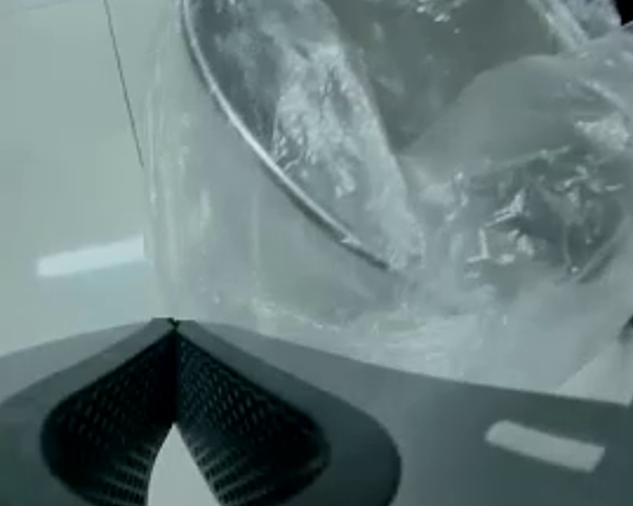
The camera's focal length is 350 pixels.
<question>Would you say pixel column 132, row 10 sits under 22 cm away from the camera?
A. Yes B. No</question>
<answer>B</answer>
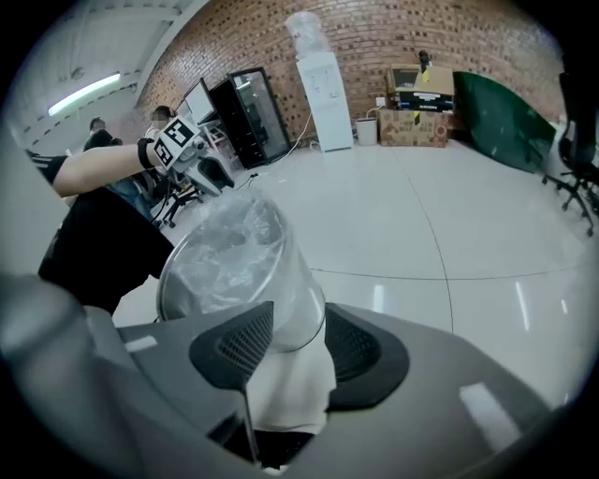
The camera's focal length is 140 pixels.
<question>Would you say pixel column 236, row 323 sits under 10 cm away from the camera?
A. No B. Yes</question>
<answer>B</answer>
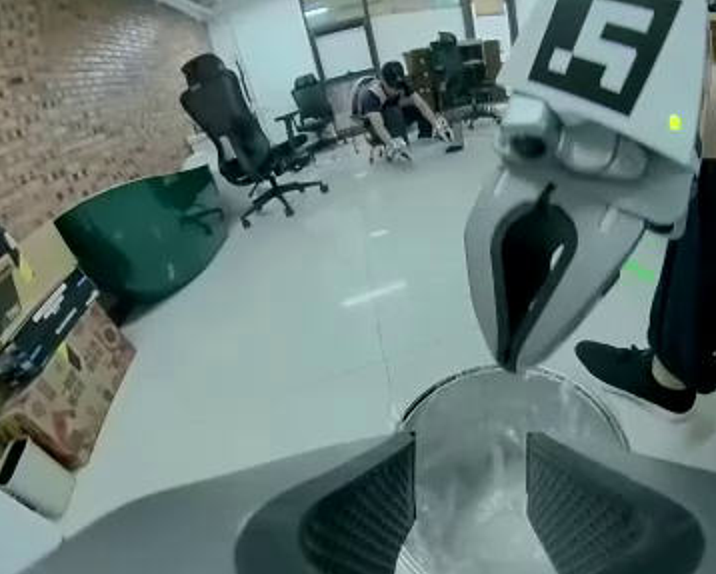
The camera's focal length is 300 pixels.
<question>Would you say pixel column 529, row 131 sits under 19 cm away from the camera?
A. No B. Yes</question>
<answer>B</answer>
